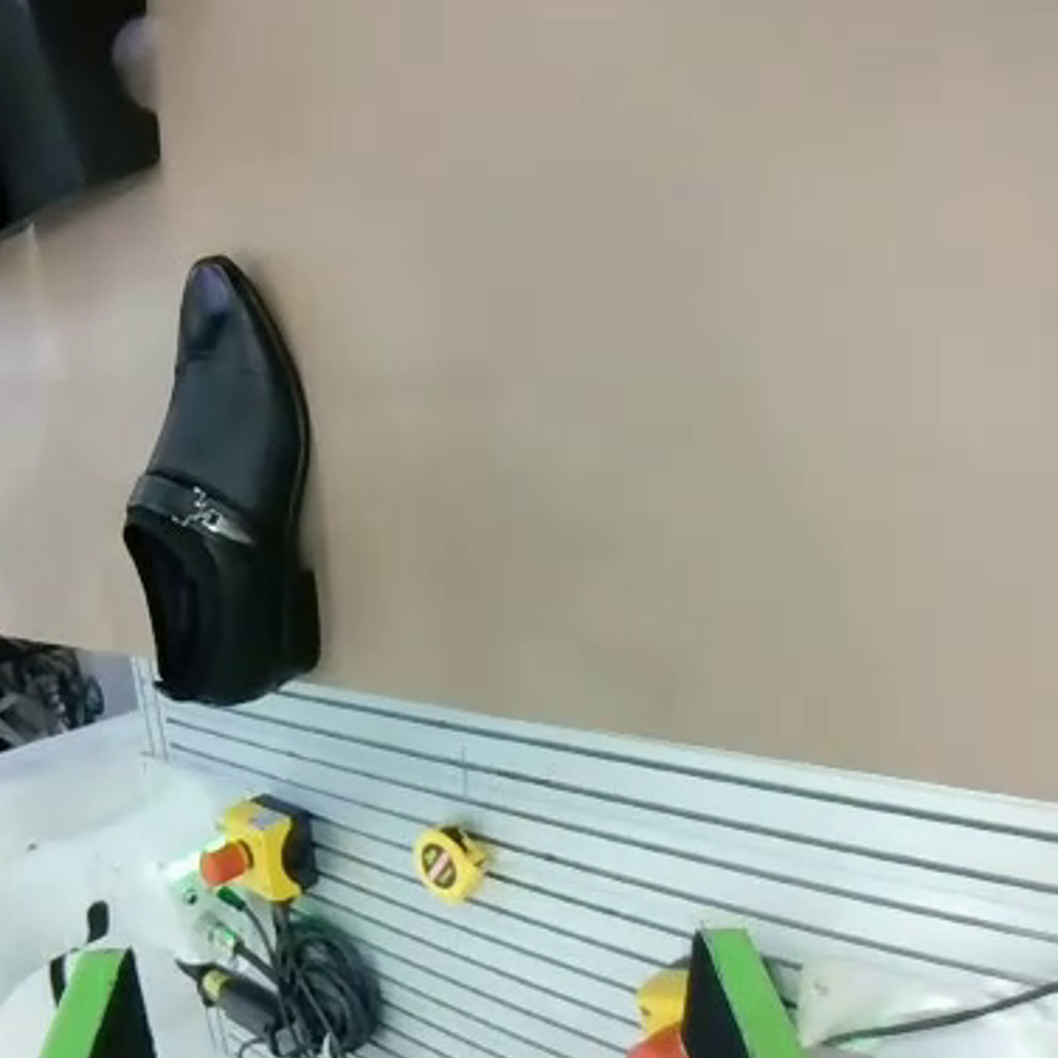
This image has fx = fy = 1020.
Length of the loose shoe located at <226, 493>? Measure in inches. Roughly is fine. 11 in
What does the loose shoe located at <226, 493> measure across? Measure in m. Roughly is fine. 0.10 m
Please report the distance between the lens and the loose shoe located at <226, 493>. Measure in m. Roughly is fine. 0.58 m
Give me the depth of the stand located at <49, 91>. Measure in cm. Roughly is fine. 58 cm
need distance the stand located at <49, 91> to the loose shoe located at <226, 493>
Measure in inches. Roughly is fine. 12 in
